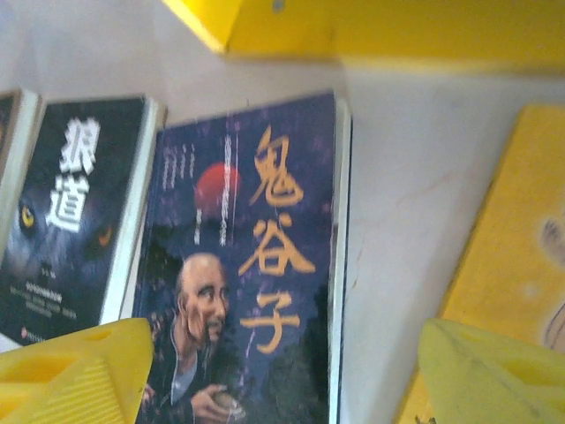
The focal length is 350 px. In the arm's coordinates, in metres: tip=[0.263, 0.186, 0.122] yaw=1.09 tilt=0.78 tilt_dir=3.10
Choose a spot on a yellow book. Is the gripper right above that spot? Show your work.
Yellow book: at (507, 289)
Going straight down, the gripper lands at: (361, 313)
Offset right in the image ~ 0.068 m
Offset up in the image ~ 0.013 m
Image right, in the arm's axes = (cos(yaw), sin(yaw)) = (cos(1.09), sin(1.09)) = (0.462, 0.887)
Image up, in the arm's axes = (-sin(yaw), cos(yaw)) = (-0.887, 0.462)
Move = offset right * image right + offset up * image up = 0.068 * (0.462, 0.887) + 0.013 * (-0.887, 0.462) = (0.020, 0.066) m
New position = tip + move = (0.263, 0.186) + (0.020, 0.066) = (0.283, 0.252) m
Distance to move = sqrt(0.020**2 + 0.066**2) = 0.069 m
Lined up (within 0.02 m)? 0.069 >= 0.02, so no
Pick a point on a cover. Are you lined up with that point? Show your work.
Cover: at (236, 260)
Going straight down, the gripper lands at: (361, 313)
Offset right in the image ~ -0.071 m
Offset up in the image ~ 0.031 m
Image right, in the arm's axes = (cos(yaw), sin(yaw)) = (cos(1.09), sin(1.09)) = (0.462, 0.887)
Image up, in the arm's axes = (-sin(yaw), cos(yaw)) = (-0.887, 0.462)
Move = offset right * image right + offset up * image up = -0.071 * (0.462, 0.887) + 0.031 * (-0.887, 0.462) = (-0.060, -0.049) m
New position = tip + move = (0.263, 0.186) + (-0.060, -0.049) = (0.203, 0.137) m
Distance to move = sqrt((-0.060)**2 + (-0.049)**2) = 0.077 m
Lined up (within 0.02 m)? 0.077 >= 0.02, so no
